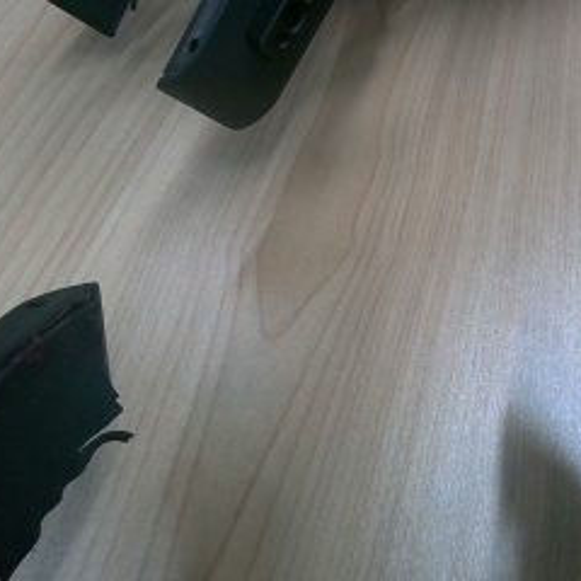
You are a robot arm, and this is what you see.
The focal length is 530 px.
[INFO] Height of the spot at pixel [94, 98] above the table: 0 millimetres
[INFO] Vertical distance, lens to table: 109 millimetres
